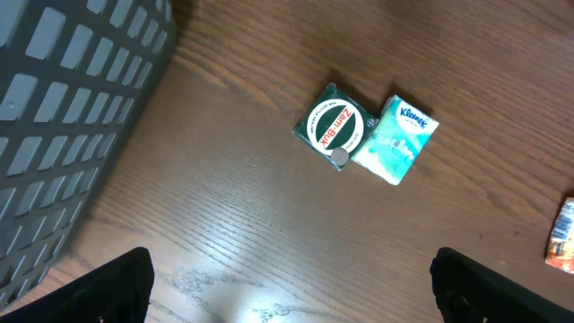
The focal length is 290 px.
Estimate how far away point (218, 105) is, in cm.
31.0
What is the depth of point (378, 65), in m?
0.30
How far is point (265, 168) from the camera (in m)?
0.31
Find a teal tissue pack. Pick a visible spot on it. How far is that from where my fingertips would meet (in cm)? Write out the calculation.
Where the fingertips would meet: at (286, 265), depth ≈ 9.5 cm
Teal tissue pack: at (387, 153), depth ≈ 28.0 cm
Ahead = object depth − fingertip depth = 28.0 − 9.5 = 18.5 cm
Right of the fingertips ≈ 9.6 cm
Down from the fingertips ≈ -4.2 cm
Distance = √(ahead² + right² + down²) = √(18.5² + 9.6² + (-4.2)²) = 21.3 cm
